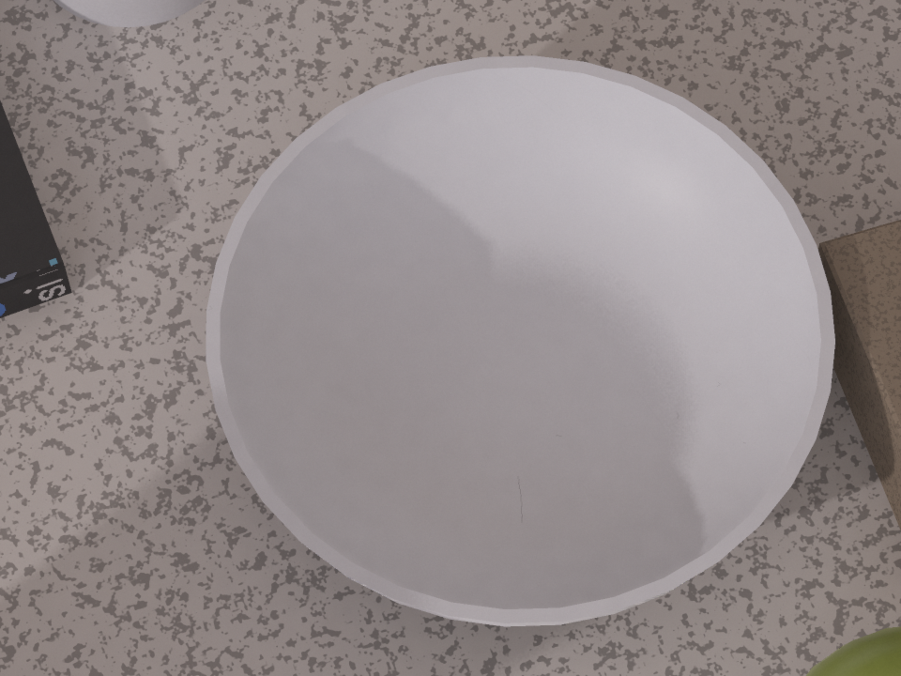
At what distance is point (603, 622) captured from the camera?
636mm

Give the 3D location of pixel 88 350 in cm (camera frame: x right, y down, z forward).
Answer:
(-8.2, 0.3, 66.4)

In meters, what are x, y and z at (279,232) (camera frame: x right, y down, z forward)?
(-0.038, -0.023, 0.651)

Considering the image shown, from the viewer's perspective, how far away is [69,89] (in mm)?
694

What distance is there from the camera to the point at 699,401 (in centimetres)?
65.1

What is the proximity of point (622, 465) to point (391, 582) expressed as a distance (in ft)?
0.230

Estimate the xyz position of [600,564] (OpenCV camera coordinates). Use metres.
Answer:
(0.032, 0.049, 0.630)

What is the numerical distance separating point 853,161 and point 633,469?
0.315ft

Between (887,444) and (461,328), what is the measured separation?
99mm

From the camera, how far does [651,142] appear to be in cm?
66.1

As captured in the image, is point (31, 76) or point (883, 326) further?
point (31, 76)

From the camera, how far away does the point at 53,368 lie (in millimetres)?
663

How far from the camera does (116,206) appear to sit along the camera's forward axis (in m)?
0.680

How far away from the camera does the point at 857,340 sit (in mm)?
634

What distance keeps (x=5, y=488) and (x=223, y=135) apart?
3.94 inches

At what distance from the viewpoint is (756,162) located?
645 mm

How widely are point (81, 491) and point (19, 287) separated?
49 millimetres

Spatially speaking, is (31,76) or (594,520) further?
(31,76)

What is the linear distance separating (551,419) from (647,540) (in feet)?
0.124

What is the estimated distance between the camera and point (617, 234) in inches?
26.31
